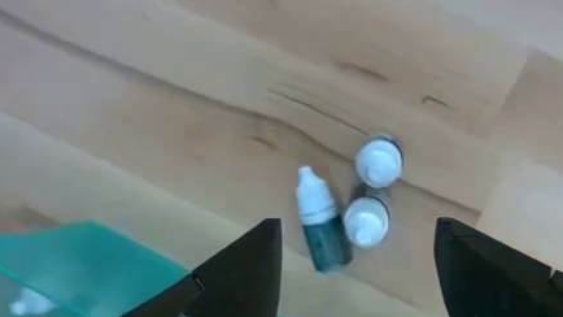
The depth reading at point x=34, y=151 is twenty-four centimetres.
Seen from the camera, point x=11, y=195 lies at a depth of twenty-five centimetres.
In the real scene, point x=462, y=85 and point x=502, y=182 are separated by five centimetres, point to point.
